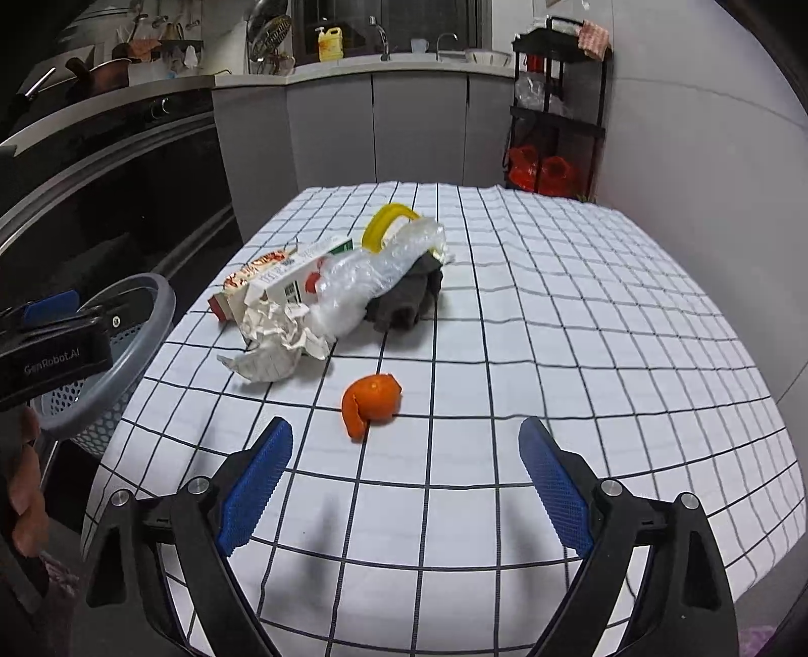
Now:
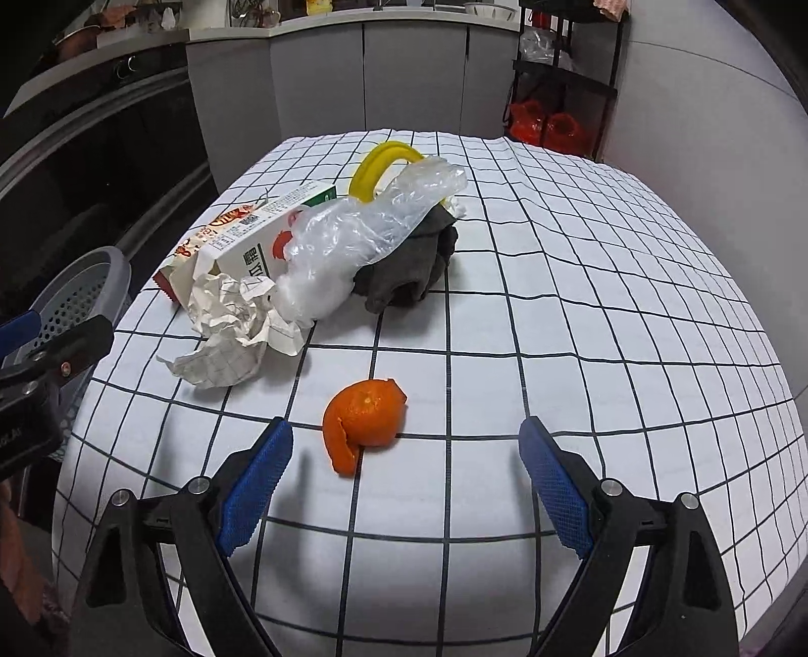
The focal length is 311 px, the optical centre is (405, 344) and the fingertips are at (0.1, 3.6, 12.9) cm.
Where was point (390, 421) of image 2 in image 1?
[389, 402]
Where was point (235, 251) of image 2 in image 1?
[278, 285]
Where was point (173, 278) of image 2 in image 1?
[231, 301]
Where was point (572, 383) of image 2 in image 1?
[530, 382]
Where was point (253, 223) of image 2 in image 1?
[291, 265]
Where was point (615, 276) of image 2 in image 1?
[580, 302]
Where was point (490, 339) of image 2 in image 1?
[467, 351]
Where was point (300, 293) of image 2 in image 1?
[326, 317]
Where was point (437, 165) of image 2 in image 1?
[426, 224]
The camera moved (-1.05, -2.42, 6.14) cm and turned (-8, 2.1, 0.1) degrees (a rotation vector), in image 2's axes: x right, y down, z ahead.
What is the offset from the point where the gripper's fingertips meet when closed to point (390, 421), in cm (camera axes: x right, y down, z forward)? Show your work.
Same point in image 1: (389, 402)
Lens distortion: small
Corrected for the turn = (389, 402) rotated by (8, -2.1, -0.1) degrees = (378, 358)
Shift in y = 358 - 421 = -63 px
Pixels from centre = 358 - 344 = 14 px
Depth = (focal length * move down - pixels from centre * move ahead) / shift = (311 * (-2.42) - 14 * 6.14) / (-63) = (-752.62 - 85.96) / (-63) = -838.58 / (-63) = 13.3 cm
Right of the camera = (x - centre x) * depth / focal length = (390 - 405) * 13.3 / 311 = -0.6 cm
Down from the camera = (y - centre y) * depth / focal length = (421 - 344) * 13.3 / 311 = 3.3 cm
From the fingertips = (right, down, depth) - fingertips = (-0.6, 3.3, 13.3) - (0.1, 3.6, 12.9) = (-0.7, -0.3, 0.4) cm
Between the fingers? yes
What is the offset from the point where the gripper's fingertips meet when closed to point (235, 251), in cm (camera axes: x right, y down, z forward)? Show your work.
Same point in image 1: (278, 285)
Lens distortion: too large to triangulate
Estimated depth ~ 15.0 cm
Right of the camera ~ -9.6 cm
Down from the camera ~ -5.2 cm
From the fingertips = (right, down, depth) - fingertips = (-9.6, -5.2, 15.0) - (0.1, 3.6, 12.9) = (-9.7, -8.8, 2.1) cm
Between the fingers? no
